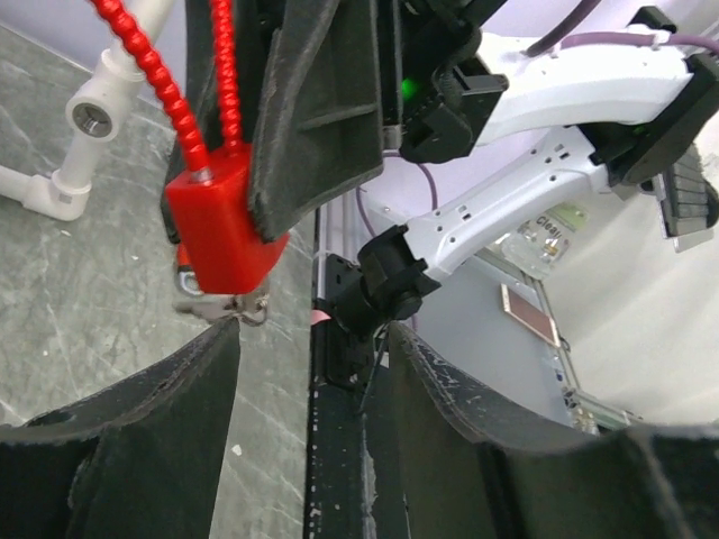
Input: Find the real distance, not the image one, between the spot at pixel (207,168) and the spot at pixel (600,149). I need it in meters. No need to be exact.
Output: roughly 0.43 m
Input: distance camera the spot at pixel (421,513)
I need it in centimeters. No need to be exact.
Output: 9 cm or so.
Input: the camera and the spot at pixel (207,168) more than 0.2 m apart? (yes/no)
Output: no
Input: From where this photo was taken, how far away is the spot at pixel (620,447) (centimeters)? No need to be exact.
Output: Roughly 4 cm from the viewpoint.
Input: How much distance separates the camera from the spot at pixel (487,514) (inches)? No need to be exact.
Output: 2 in from the camera.
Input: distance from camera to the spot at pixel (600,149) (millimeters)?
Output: 446 mm, roughly.
